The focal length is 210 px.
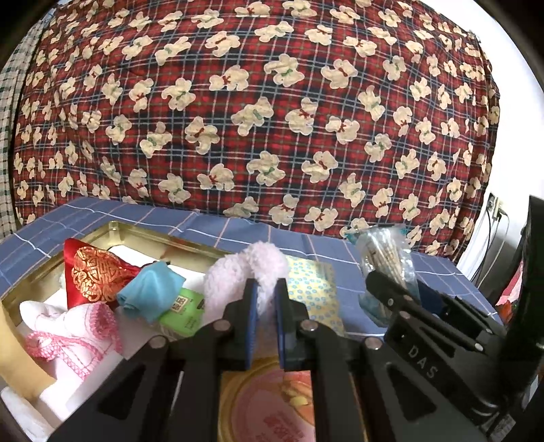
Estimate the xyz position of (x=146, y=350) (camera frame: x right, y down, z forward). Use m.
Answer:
(-0.042, 0.042, 0.056)

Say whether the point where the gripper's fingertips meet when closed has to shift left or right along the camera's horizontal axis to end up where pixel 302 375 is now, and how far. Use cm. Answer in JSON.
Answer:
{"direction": "right", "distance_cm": 2.3}

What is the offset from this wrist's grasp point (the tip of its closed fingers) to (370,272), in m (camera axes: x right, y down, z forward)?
(0.087, -0.002, 0.026)

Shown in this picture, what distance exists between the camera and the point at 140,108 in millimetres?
312

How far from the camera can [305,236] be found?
0.44 m

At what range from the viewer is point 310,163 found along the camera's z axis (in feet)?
1.30

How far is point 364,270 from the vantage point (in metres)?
0.16

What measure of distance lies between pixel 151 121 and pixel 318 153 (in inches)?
13.71

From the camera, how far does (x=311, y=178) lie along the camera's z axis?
0.41 meters

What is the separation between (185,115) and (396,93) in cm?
45.6

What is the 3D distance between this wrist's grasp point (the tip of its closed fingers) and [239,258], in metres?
0.03

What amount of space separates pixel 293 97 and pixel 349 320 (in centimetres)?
38.1

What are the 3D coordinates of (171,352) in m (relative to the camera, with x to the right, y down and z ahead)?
(-0.035, 0.044, 0.061)

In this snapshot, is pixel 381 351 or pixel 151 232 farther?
pixel 151 232

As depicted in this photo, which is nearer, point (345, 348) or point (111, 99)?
point (345, 348)

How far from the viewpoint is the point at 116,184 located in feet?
1.34

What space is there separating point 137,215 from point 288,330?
1.374 feet

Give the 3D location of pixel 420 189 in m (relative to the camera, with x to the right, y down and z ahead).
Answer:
(0.400, -0.110, 0.421)

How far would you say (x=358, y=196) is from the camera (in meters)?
0.44

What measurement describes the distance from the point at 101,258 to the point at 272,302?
0.17 m

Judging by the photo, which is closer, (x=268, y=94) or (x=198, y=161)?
(x=268, y=94)

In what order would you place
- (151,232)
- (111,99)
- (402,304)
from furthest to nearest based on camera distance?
(111,99), (151,232), (402,304)

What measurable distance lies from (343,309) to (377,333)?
5.8 cm

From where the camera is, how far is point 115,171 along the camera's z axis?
15.18 inches

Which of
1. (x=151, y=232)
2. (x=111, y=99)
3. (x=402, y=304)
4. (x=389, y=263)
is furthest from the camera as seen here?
(x=111, y=99)

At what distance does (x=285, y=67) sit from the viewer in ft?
0.97

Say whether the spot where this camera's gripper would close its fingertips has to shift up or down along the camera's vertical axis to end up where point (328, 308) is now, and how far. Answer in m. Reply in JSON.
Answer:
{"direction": "down", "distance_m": 0.033}
